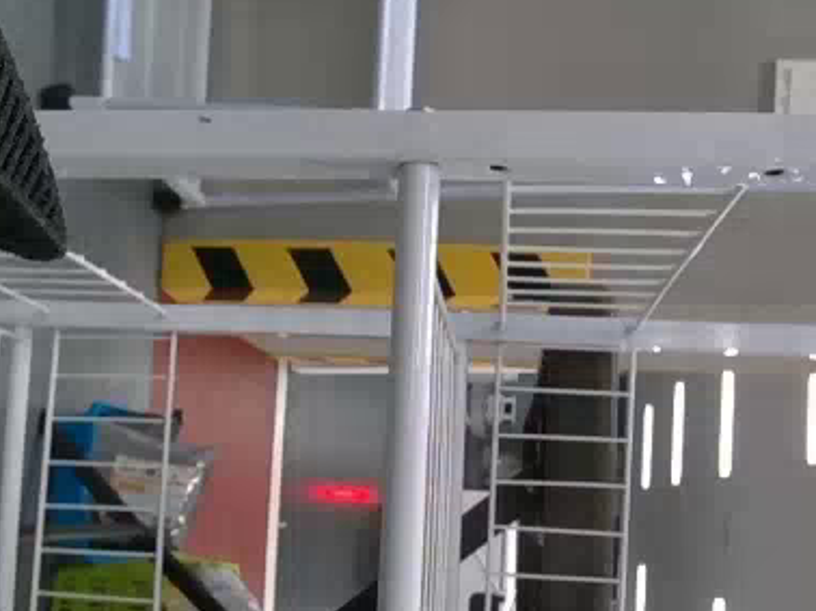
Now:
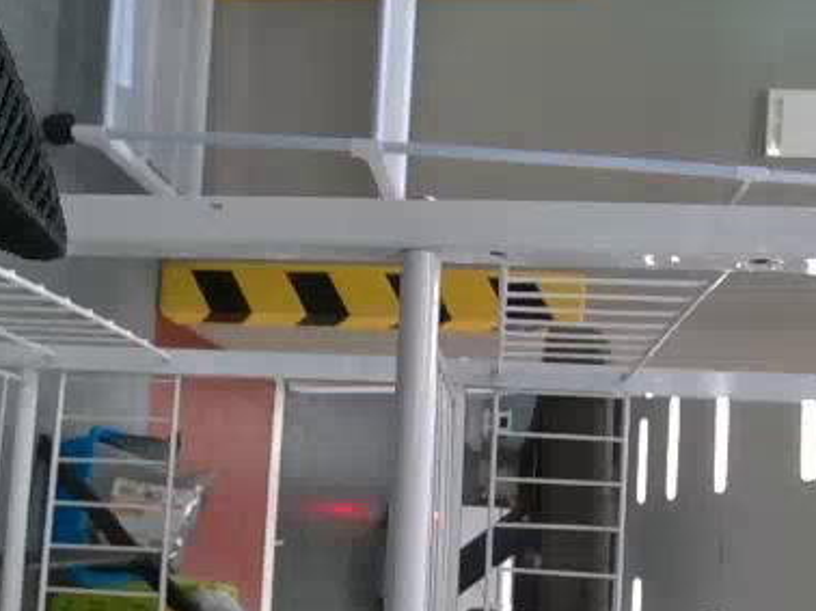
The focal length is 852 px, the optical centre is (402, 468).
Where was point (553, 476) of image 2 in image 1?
[558, 433]
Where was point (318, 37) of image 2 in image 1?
[320, 11]
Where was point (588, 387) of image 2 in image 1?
[592, 340]
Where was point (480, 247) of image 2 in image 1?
[480, 161]
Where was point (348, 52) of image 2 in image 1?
[350, 26]
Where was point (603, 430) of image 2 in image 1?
[608, 386]
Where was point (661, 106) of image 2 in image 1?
[667, 79]
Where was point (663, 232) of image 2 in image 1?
[672, 145]
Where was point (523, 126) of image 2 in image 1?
[527, 100]
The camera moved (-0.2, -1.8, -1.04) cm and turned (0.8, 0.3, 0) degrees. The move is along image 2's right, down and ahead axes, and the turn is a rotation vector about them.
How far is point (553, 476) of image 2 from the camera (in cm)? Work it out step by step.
In image 1: (558, 433)
Lens distortion: small
With the camera's turn undone = (558, 433) rotated by (-0.8, -0.3, 0) degrees = (553, 445)
Disparity in y = 445 - 476 = -31 px
Pixels from centre = 445 - 468 = -23 px
Depth = (focal length * move down - pixels from centre * move ahead) / disparity = (852 * (-1.8) - (-23) * (-1.04)) / (-31) = (-1533.6 - 23.92) / (-31) = -1557.52 / (-31) = 50.2 cm
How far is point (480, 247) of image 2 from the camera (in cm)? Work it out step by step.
In image 1: (480, 161)
Lens distortion: small
With the camera's turn undone = (480, 161) rotated by (-0.8, -0.3, 0) degrees = (475, 175)
Disparity in y = 175 - 247 = -72 px
Pixels from centre = 175 - 468 = -293 px
Depth = (focal length * move down - pixels from centre * move ahead) / disparity = (852 * (-1.8) - (-293) * (-1.04)) / (-72) = (-1533.6 - 304.72) / (-72) = -1838.32 / (-72) = 25.5 cm
